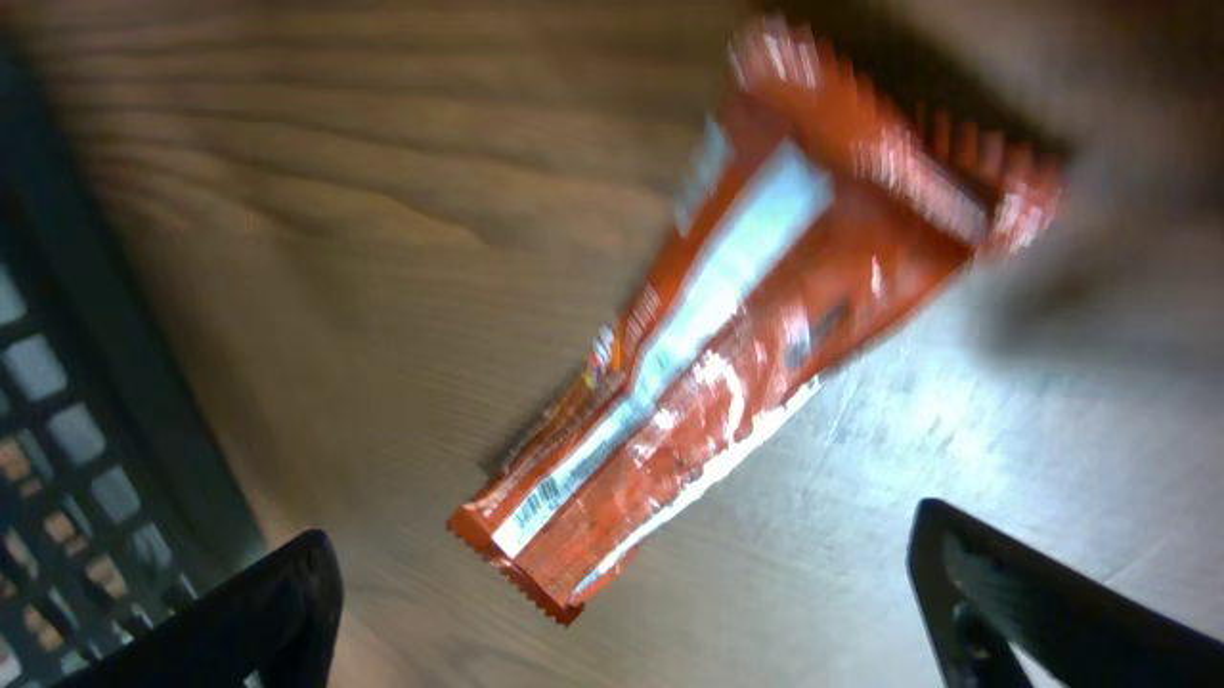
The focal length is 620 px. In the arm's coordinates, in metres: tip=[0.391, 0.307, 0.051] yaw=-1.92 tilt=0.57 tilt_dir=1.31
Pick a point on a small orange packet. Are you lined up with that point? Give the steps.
Small orange packet: pixel (838, 211)
Spot straight below the gripper: (699, 457)
Offset right in the picture ≈ 0.017 m
Offset up in the picture ≈ 0.050 m
Picture right, in the arm's axes = (cos(yaw), sin(yaw)) = (cos(-1.92), sin(-1.92)) = (-0.342, -0.940)
Picture up, in the arm's axes = (-sin(yaw), cos(yaw)) = (0.940, -0.342)
Move = offset right * picture right + offset up * picture up = 0.017 * (-0.342, -0.940) + 0.050 * (0.940, -0.342) = (0.041, -0.033) m
New position = tip + move = (0.391, 0.307) + (0.041, -0.033) = (0.432, 0.274) m
Length of the move = sqrt(0.041^2 + (-0.033)^2) = 0.053 m
Lined up (within 0.02 m)? 0.053 >= 0.02, so no
